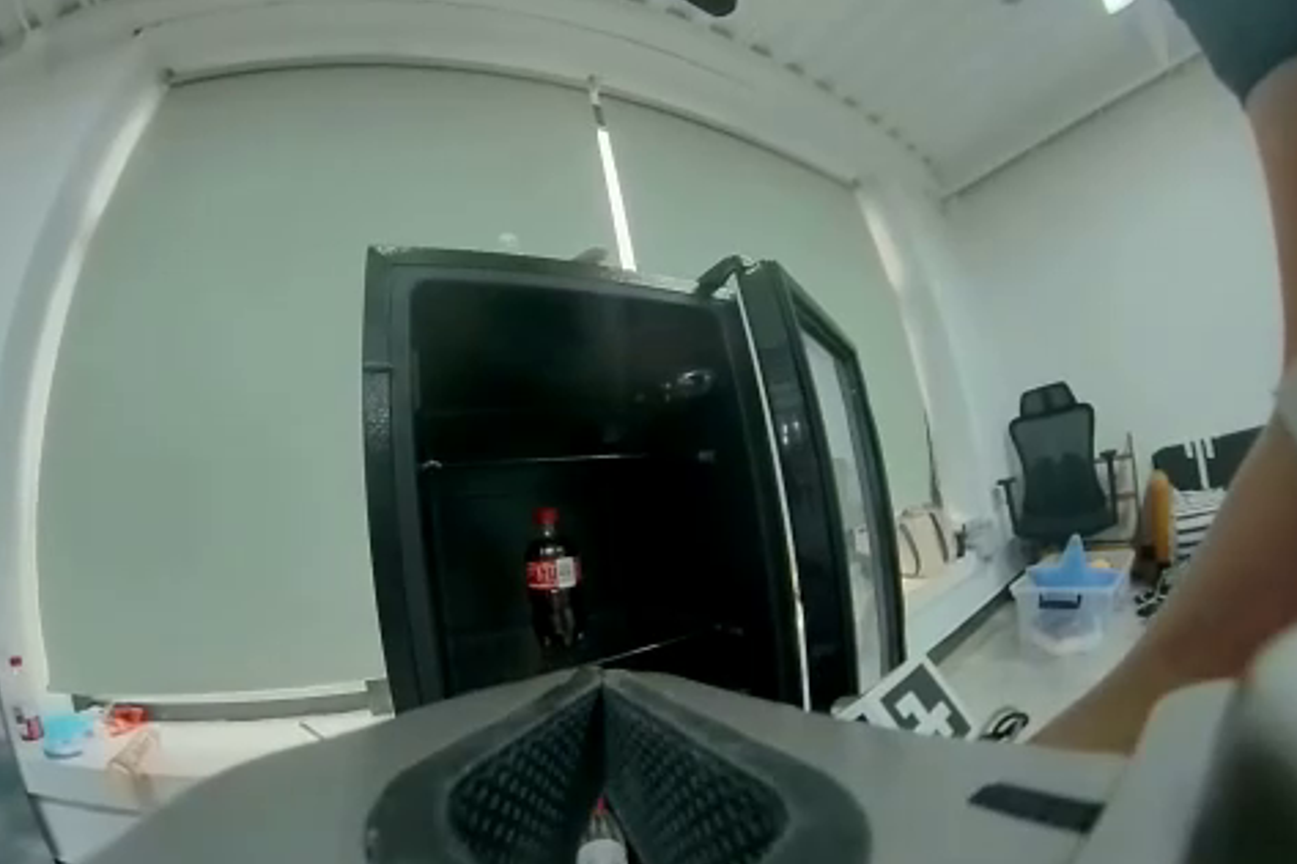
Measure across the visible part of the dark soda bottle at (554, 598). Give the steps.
True span ≈ 16.1 cm
Endpoints: (548, 508), (558, 650)
Span in the image = √((558 - 548)² + (650 - 508)²) = 142 px
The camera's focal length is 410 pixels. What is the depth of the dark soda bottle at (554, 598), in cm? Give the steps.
Depth = focal length · true span / span in the image = 410 · 16.1 / 142 = 46.5 cm
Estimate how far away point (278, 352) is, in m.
0.855
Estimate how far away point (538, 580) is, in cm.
44.1
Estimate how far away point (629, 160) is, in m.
1.359
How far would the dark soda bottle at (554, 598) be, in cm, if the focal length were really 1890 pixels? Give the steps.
Depth = focal length · true span / span in the image = 1890 · 16.1 / 142 = 214.3 cm
